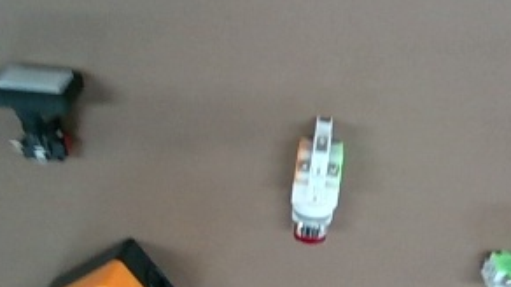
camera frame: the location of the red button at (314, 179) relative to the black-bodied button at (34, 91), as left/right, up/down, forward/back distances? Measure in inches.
6.6 to the right, then 2.1 down, then 1.0 forward

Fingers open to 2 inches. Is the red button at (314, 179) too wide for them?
Nope

